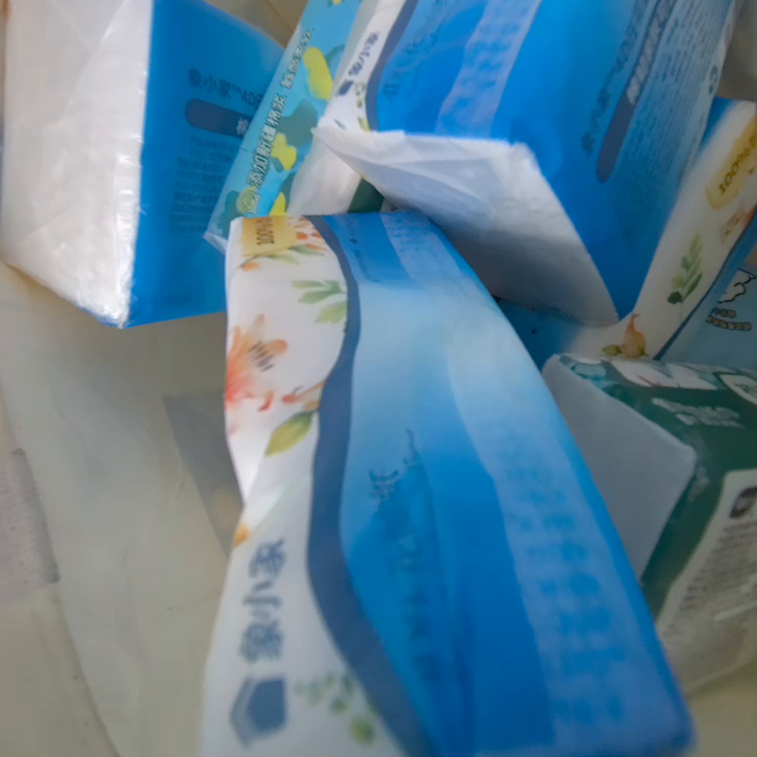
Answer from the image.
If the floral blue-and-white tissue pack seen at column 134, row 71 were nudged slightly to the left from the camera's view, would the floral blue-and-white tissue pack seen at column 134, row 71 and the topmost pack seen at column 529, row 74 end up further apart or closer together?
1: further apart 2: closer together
1: further apart
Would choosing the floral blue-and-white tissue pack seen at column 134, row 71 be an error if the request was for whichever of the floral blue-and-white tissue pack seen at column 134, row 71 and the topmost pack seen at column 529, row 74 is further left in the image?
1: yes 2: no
2: no
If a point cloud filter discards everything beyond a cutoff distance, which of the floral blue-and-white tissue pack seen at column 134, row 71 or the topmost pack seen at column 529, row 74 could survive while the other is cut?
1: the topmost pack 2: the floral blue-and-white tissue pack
1: the topmost pack
